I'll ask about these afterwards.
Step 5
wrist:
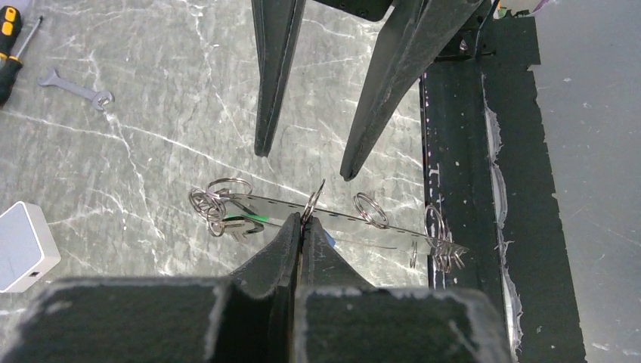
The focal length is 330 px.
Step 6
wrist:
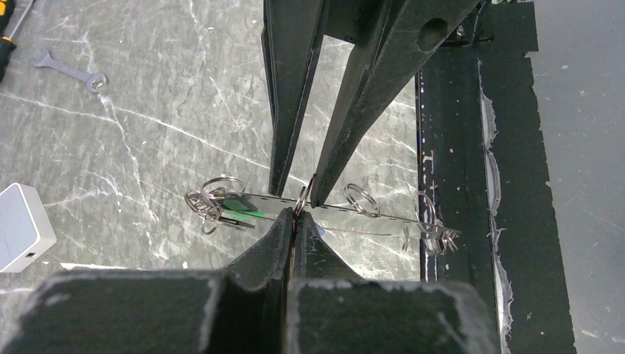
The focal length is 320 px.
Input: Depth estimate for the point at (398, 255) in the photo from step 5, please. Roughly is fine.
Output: about 33 centimeters
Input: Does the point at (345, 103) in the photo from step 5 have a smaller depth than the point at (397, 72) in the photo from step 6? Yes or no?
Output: no
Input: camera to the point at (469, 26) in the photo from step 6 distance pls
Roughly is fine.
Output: about 36 centimeters
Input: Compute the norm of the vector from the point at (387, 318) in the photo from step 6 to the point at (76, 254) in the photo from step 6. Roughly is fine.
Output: about 48 centimeters
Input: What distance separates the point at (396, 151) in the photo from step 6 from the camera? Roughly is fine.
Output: about 34 centimeters
